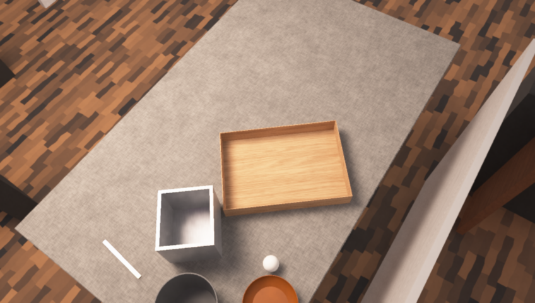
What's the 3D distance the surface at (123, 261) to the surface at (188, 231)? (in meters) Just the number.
0.178
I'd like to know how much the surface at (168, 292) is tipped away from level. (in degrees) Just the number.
82
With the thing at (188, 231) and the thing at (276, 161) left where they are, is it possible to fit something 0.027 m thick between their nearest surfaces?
nope
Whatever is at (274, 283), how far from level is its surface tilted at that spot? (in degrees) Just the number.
39
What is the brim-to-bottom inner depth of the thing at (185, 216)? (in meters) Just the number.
0.122
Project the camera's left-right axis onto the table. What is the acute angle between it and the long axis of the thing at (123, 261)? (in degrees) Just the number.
40
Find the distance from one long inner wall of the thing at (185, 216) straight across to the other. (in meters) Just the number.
0.120
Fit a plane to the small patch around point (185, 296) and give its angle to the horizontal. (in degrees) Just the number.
0
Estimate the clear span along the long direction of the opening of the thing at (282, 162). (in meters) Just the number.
0.334
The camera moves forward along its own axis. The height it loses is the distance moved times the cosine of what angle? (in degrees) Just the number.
28
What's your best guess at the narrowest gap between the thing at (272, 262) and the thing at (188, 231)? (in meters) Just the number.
0.107
